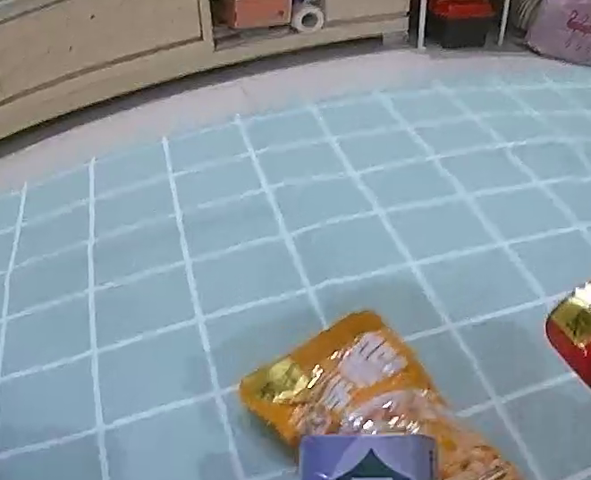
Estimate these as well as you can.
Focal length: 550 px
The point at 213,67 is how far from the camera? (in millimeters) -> 1491 millimeters.
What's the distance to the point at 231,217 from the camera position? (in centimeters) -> 26.4 centimeters.
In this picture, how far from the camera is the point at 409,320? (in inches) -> 8.2 inches.
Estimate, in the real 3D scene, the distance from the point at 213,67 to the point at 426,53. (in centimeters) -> 61.0 centimeters.
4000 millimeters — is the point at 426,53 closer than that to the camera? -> Yes.
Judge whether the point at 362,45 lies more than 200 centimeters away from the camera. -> No.
